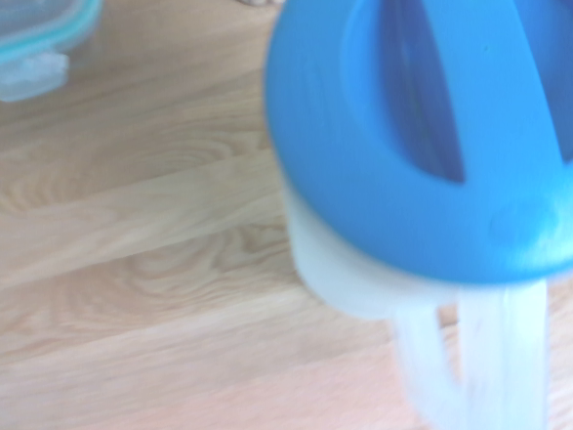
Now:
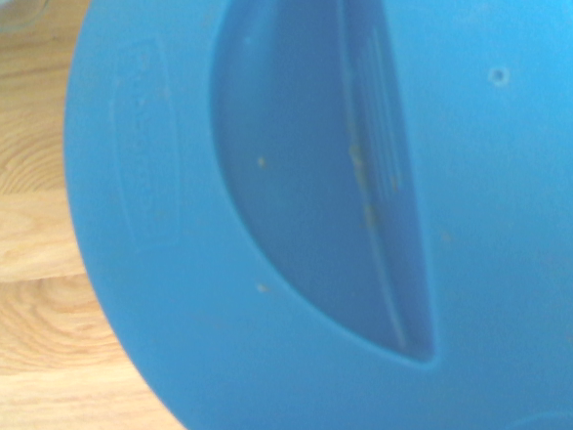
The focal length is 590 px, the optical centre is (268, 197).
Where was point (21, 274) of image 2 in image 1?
[113, 254]
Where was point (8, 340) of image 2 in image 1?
[111, 308]
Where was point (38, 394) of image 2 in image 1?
[141, 346]
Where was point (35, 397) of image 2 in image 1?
[139, 349]
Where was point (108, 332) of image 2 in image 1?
[190, 290]
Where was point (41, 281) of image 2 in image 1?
[131, 257]
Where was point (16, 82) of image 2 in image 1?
[85, 106]
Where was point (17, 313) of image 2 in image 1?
[114, 285]
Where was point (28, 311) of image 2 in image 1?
[123, 283]
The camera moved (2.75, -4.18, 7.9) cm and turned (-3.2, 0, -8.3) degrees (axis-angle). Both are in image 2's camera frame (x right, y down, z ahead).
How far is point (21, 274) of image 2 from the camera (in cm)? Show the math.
Match in image 1: (113, 254)
Lens distortion: small
Without the rotation = (113, 254) rotated by (3.2, 0, 8.3) degrees = (109, 198)
Disparity in x = 109 - 21 = 88 px
Pixels from centre = 109 - 268 = -159 px
Depth = (focal length * move right - pixels from centre * move ahead) / disparity = (590 * 2.75 - (-159) * 7.9) / 88 = (1622.5 - (-1256.1)) / 88 = 2878.6 / 88 = 32.7 cm
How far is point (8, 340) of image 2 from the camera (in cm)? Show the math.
Match in image 1: (111, 308)
Lens distortion: small
Without the rotation = (111, 308) rotated by (3.2, 0, 8.3) degrees = (100, 251)
Disparity in x = 100 - 8 = 92 px
Pixels from centre = 100 - 268 = -168 px
Depth = (focal length * move right - pixels from centre * move ahead) / disparity = (590 * 2.75 - (-168) * 7.9) / 92 = (1622.5 - (-1327.2)) / 92 = 2949.7 / 92 = 32.1 cm
